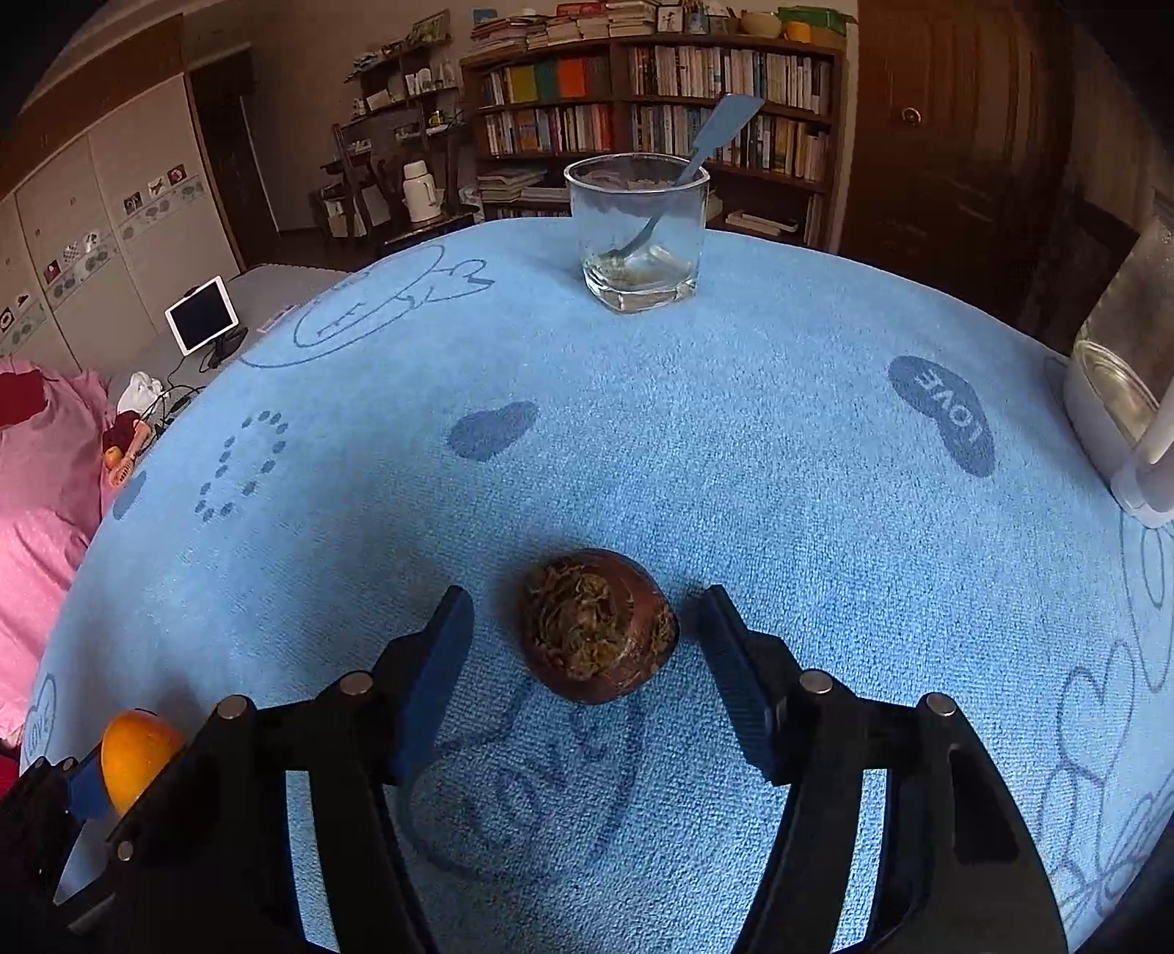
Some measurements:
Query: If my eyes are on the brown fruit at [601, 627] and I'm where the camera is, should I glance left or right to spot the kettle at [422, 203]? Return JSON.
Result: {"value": "left"}
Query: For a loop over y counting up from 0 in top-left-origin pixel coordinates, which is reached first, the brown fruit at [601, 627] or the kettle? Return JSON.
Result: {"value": "the kettle"}
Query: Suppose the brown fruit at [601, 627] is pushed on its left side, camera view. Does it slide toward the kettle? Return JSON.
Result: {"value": "no"}
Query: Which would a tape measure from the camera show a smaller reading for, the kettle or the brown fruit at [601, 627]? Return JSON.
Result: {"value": "the brown fruit"}
